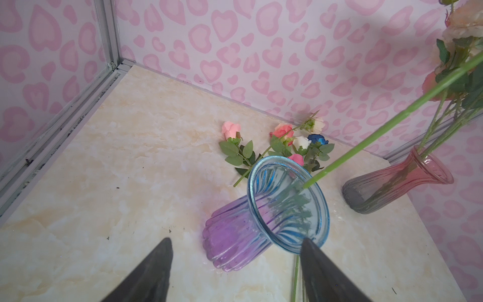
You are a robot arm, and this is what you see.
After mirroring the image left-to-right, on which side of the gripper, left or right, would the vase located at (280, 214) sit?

Left

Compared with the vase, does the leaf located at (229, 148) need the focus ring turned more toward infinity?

Yes

